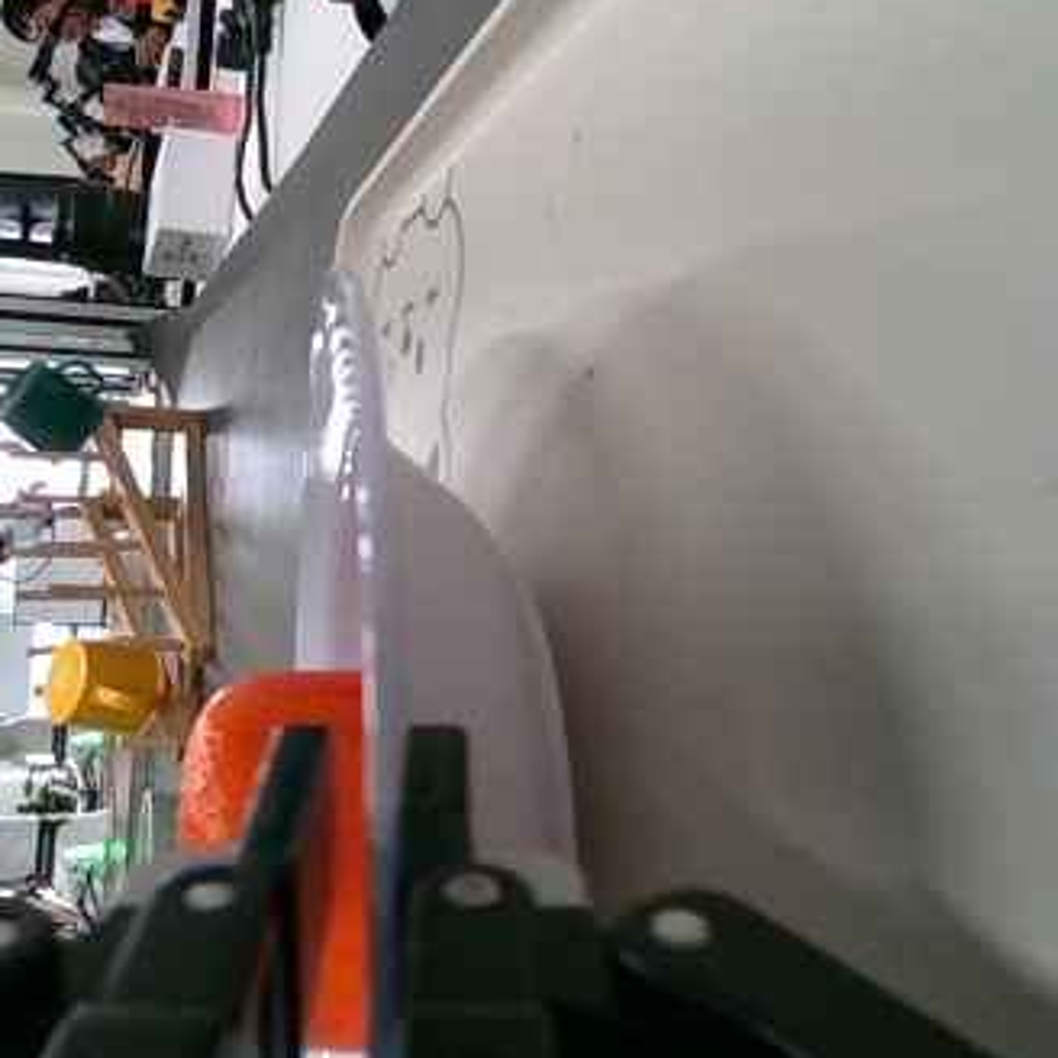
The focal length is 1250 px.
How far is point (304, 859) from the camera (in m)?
0.13
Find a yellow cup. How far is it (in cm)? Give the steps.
Position in the image: (101, 682)
Edge pixels: (50, 678), (162, 694)
Span in pixels = sqrt((162 - 50)^2 + (694 - 678)^2) = 113 px
Physical span ≈ 8.8 cm
Depth = focal length * physical span / span in pixels = 1250 * 8.8 / 113 = 97.3 cm
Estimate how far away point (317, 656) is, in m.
0.31
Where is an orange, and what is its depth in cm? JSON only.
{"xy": [230, 737], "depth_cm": 21.3}
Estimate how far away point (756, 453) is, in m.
0.17
